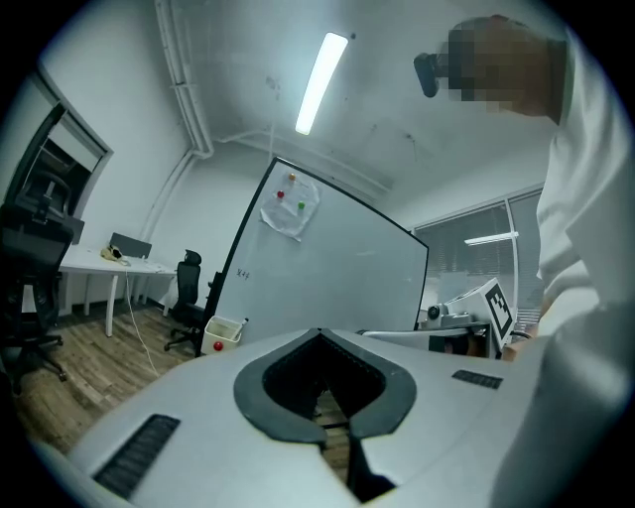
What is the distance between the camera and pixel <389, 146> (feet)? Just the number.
6.6
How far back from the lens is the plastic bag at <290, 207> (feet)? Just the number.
2.1
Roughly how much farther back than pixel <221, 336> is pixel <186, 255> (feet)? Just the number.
3.3
